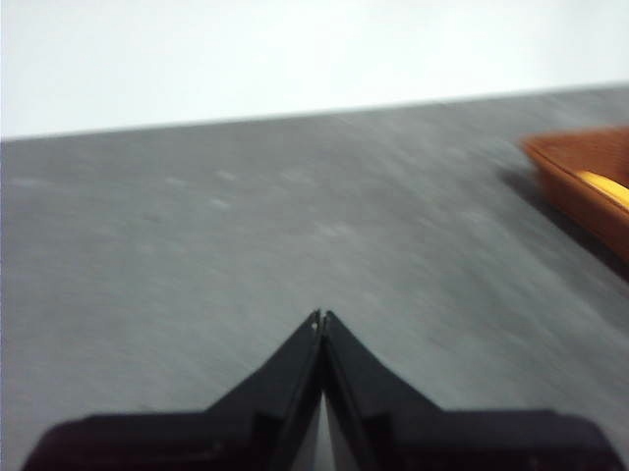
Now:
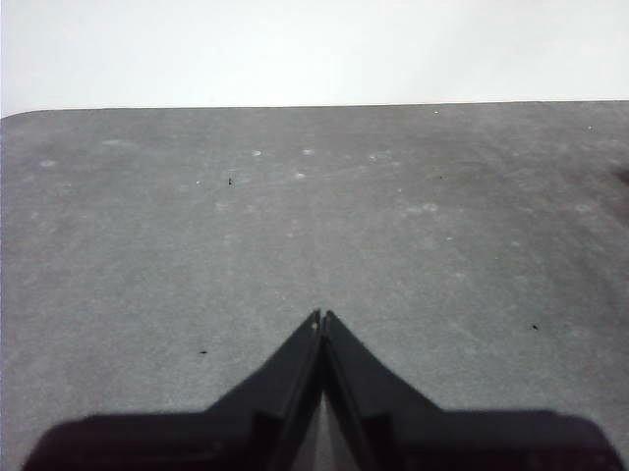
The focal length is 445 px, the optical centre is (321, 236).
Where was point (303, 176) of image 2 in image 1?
[222, 204]
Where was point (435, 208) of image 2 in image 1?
[349, 228]
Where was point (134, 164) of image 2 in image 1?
[45, 206]
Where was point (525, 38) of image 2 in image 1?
[418, 46]
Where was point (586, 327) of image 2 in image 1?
[476, 334]
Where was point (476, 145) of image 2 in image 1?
[382, 155]
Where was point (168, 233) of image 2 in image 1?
[94, 285]
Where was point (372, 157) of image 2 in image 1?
[287, 176]
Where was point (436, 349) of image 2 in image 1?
hidden
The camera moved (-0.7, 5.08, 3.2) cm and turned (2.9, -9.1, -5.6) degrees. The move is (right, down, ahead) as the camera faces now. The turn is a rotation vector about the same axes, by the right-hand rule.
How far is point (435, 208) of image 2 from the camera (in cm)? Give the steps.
In image 1: (349, 228)
Lens distortion: small
Corrected for the turn = (349, 228) rotated by (-2.9, 9.1, 5.6) degrees = (421, 257)
Disparity in y = 257 − 208 = 49 px
Pixels from centre = 257 − 236 = 21 px
Depth = (focal length × move down − pixels from centre × move ahead) ÷ disparity = (445 × 5.08 − 21 × 3.2) ÷ 49 = (2260.6 − 67.2) ÷ 49 = 2193.4 ÷ 49 = 44.8 cm
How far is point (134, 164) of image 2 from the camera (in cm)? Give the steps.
In image 1: (45, 206)
Lens distortion: small
Corrected for the turn = (45, 206) rotated by (-2.9, 9.1, 5.6) degrees = (138, 209)
Disparity in y = 209 − 164 = 45 px
Pixels from centre = 209 − 236 = -27 px
Depth = (focal length × move down − pixels from centre × move ahead) ÷ disparity = (445 × 5.08 − (-27) × 3.2) ÷ 45 = (2260.6 − (-86.4)) ÷ 45 = 2347 ÷ 45 = 52.2 cm
